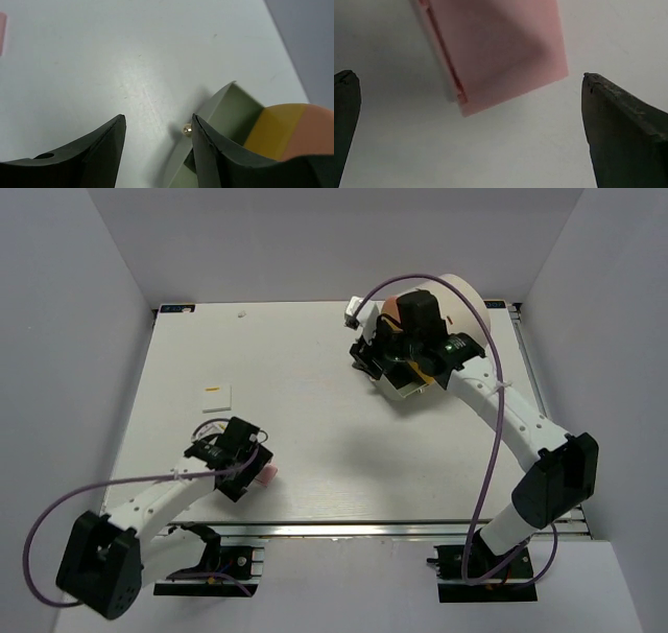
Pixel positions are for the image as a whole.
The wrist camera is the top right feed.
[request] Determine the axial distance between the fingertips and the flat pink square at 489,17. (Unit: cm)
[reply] 2.1
